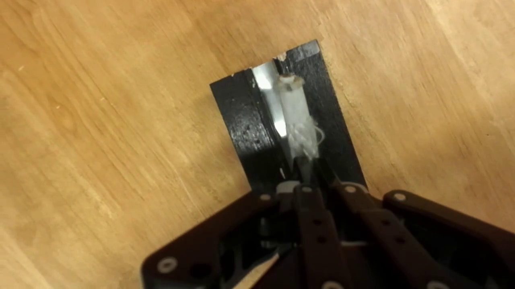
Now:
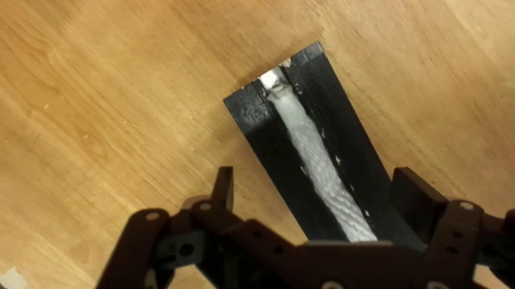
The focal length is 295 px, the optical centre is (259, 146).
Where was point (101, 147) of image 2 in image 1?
[72, 122]
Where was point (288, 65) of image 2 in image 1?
[282, 59]
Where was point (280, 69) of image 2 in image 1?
[273, 62]
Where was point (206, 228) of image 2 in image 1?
on the gripper
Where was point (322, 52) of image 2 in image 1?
[319, 52]
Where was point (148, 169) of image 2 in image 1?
[118, 152]
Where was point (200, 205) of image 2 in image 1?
on the gripper
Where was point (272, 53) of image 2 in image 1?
[267, 53]
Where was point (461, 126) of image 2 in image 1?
[445, 157]
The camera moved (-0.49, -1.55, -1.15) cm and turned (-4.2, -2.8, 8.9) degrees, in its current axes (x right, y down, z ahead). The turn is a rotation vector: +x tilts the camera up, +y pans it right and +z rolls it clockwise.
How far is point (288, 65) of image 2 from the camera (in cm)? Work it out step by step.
Match in image 1: (282, 59)
Lens distortion: small
With the camera's turn undone = (282, 59) rotated by (4.2, 2.8, -8.9) degrees = (281, 31)
Shift in y = 31 − 65 = -34 px
Pixels from centre = 31 − 146 = -115 px
Depth = (focal length × move down − pixels from centre × move ahead) ÷ shift = (295 × (-1.55) − (-115) × (-1.15)) ÷ (-34) = (-457.25 − 132.25) ÷ (-34) = -589.5 ÷ (-34) = 17.3 cm
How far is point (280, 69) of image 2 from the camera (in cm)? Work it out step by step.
Match in image 1: (273, 62)
Lens distortion: small
With the camera's turn undone = (273, 62) rotated by (4.2, 2.8, -8.9) degrees = (273, 36)
Shift in y = 36 − 69 = -33 px
Pixels from centre = 36 − 146 = -110 px
Depth = (focal length × move down − pixels from centre × move ahead) ÷ shift = (295 × (-1.55) − (-110) × (-1.15)) ÷ (-33) = (-457.25 − 126.5) ÷ (-33) = -583.75 ÷ (-33) = 17.7 cm
